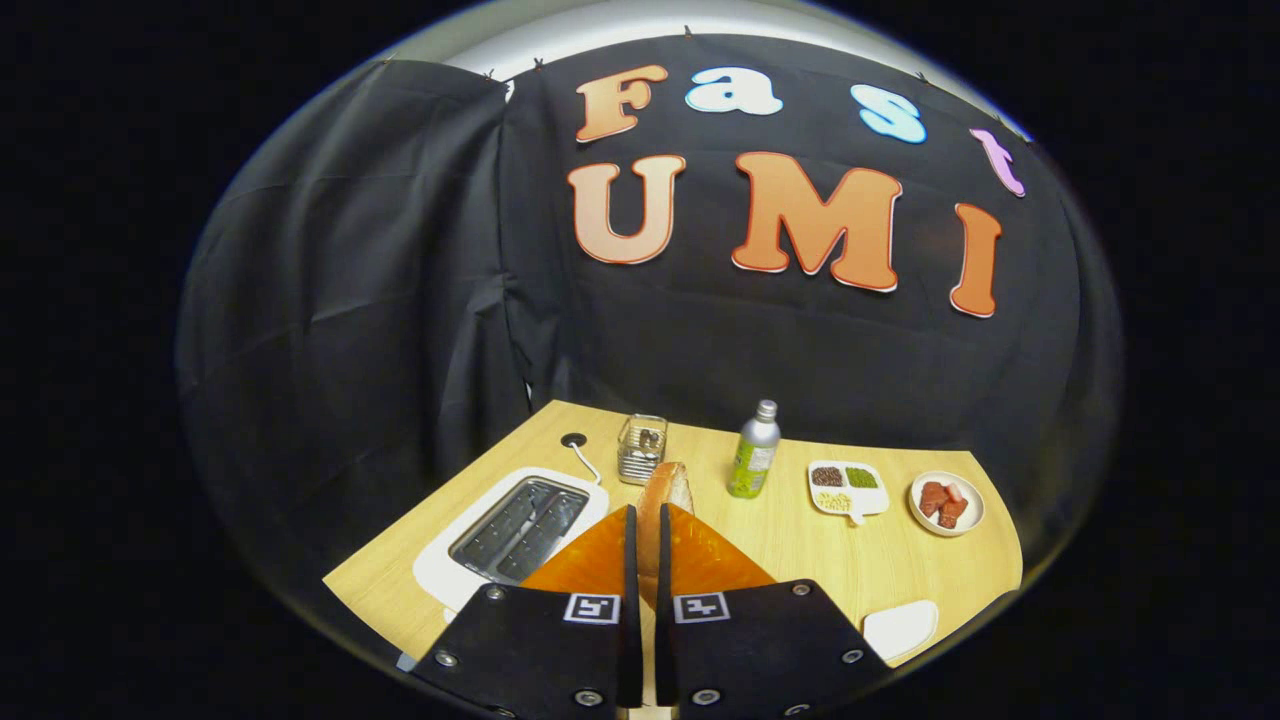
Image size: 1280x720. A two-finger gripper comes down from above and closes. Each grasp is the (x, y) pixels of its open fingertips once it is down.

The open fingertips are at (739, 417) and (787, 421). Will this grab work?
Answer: Yes

